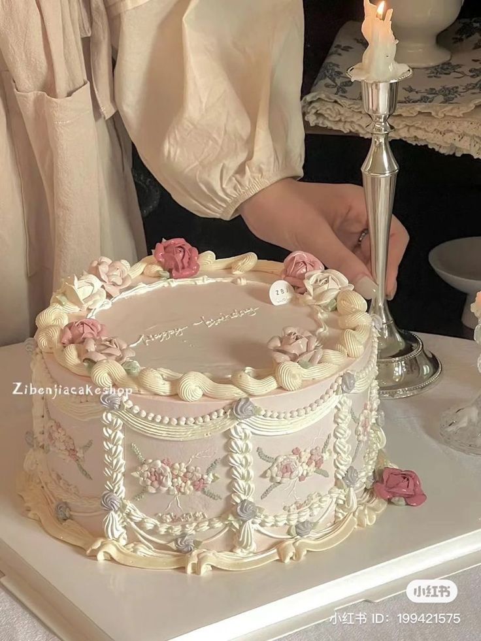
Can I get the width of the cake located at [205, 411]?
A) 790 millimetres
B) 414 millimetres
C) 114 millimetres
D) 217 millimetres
D) 217 millimetres
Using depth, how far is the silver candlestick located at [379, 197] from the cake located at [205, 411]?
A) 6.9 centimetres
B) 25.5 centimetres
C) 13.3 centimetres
B) 25.5 centimetres
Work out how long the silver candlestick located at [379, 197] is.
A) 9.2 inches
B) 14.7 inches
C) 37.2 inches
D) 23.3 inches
A) 9.2 inches
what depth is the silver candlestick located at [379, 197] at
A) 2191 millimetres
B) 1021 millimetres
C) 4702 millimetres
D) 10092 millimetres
B) 1021 millimetres
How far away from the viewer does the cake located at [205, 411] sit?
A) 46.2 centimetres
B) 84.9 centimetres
B) 84.9 centimetres
